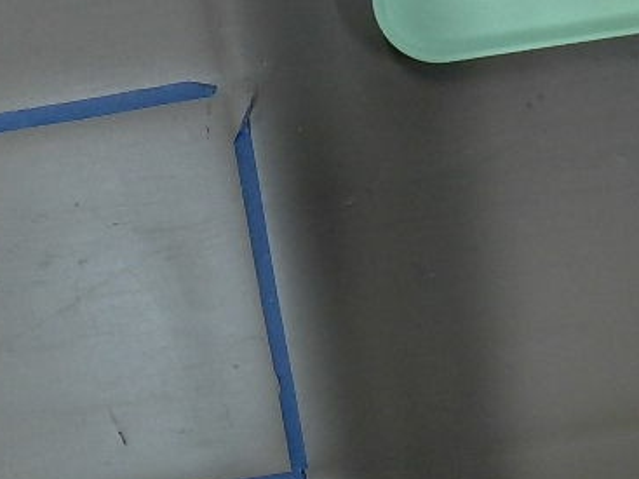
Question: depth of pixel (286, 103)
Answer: The camera is 0.435 meters from pixel (286, 103).

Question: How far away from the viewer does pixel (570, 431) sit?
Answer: The depth is 0.496 meters.

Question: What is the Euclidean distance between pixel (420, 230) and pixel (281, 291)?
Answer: Just about 0.086 meters.

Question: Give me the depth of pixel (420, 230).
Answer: 0.457 meters or so.

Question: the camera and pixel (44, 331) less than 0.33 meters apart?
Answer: No.

